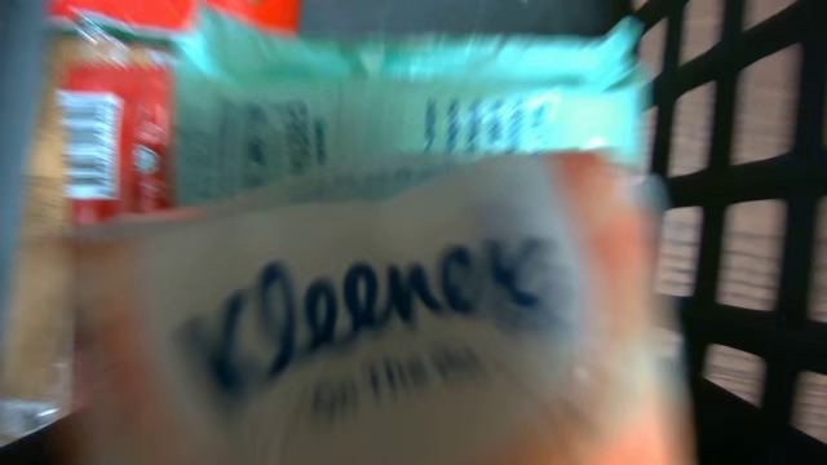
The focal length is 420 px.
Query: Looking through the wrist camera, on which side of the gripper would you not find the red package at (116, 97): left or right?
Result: Right
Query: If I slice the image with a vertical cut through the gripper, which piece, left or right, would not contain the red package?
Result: Right
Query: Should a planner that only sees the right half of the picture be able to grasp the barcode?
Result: No
